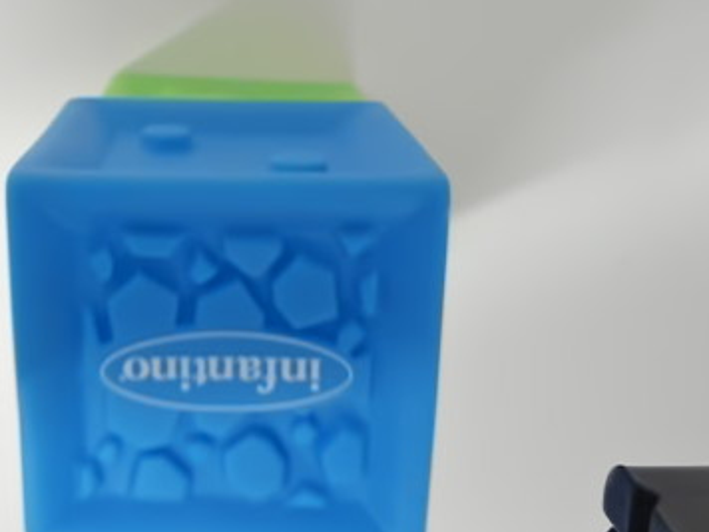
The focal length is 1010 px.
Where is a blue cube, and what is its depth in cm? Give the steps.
Position in the image: (232, 262)
Endpoints: (14, 324), (438, 330)
Apparent size = √((438 - 14)² + (330 - 324)²) = 424 px
Physical size ≈ 5.3 cm
Distance from the camera = focal length · physical size / apparent size = 1010 · 5.3 / 424 = 12.6 cm
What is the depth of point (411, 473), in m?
0.133
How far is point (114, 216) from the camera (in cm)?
12.3
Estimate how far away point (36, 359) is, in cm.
12.7
